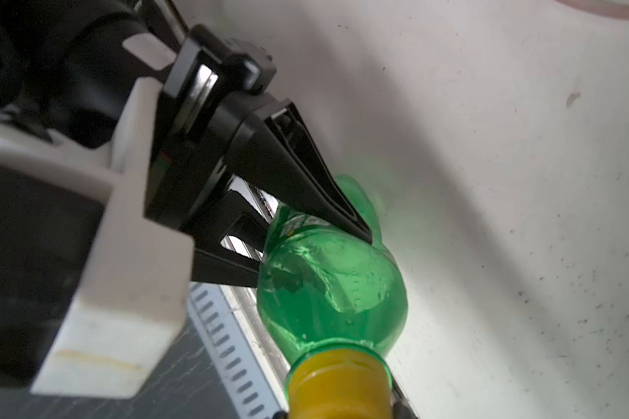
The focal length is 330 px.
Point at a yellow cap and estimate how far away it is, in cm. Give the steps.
Position in the image: (338, 384)
Edges: (289, 415), (391, 413)
Size in pixels = sqrt((391 - 289)^2 + (415 - 413)^2) = 102 px
Actual size ≈ 2.5 cm
Depth = focal length * actual size / size in pixels = 330 * 2.5 / 102 = 8.1 cm
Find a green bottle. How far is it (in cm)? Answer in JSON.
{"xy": [358, 319], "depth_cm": 10.8}
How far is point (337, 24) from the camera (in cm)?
28.3
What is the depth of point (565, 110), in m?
0.235
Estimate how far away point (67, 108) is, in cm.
12.0
